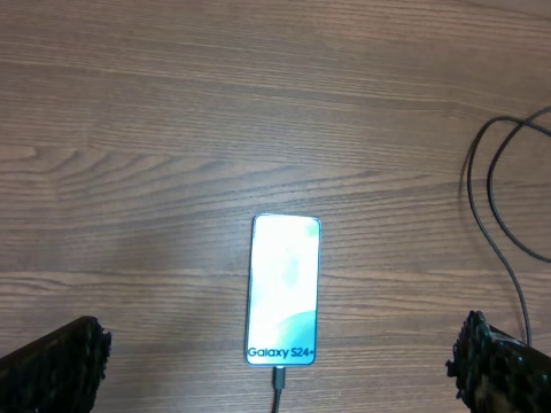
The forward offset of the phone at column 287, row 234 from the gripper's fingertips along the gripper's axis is 11.2 in.
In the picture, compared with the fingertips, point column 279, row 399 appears lower.
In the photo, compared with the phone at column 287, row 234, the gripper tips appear lower.
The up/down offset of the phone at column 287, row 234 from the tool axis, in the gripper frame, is 5.3 in down.
